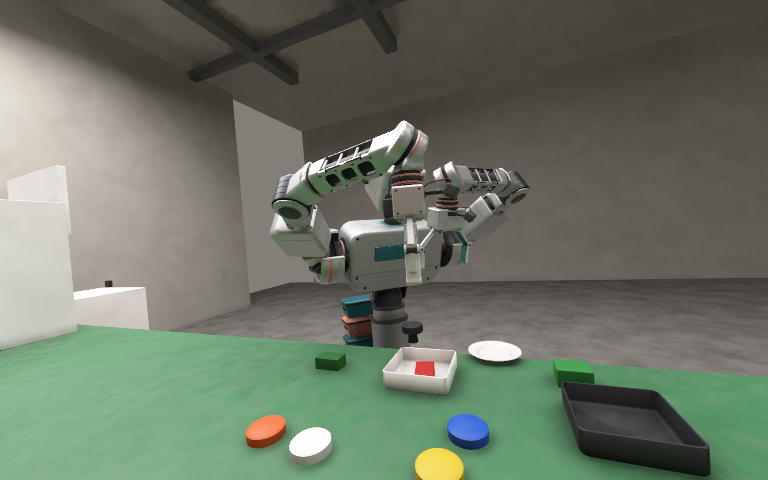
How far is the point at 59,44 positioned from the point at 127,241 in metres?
2.315

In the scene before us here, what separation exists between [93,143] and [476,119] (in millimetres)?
6099

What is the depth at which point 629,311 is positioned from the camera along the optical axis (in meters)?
3.458

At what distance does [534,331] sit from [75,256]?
16.869 ft

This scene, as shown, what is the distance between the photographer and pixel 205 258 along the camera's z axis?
4.778 m

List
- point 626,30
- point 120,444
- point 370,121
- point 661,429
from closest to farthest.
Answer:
point 661,429 < point 120,444 < point 626,30 < point 370,121

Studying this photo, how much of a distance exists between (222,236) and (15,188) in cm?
382.7

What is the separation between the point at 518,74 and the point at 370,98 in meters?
3.021

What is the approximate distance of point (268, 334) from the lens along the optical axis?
3673 mm

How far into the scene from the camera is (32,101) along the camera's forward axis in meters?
3.101

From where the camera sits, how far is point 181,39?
13.549 ft

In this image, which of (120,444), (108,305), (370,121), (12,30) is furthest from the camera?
(370,121)

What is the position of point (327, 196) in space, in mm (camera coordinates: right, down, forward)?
(-1433, -1103, 7432)

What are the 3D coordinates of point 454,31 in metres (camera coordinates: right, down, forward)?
(1.062, -3.140, 4.414)

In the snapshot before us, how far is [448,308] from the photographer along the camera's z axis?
4222 millimetres

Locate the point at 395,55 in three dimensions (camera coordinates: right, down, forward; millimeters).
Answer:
(192, -3079, 4891)

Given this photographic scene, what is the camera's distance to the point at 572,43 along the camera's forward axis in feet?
16.230

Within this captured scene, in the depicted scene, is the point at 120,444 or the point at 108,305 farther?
the point at 108,305

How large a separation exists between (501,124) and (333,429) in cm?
645.6

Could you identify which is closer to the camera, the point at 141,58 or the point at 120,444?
the point at 120,444

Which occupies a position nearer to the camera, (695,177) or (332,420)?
(332,420)

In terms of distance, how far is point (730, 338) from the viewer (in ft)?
8.308

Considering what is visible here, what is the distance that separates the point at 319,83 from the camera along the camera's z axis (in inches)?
219.55
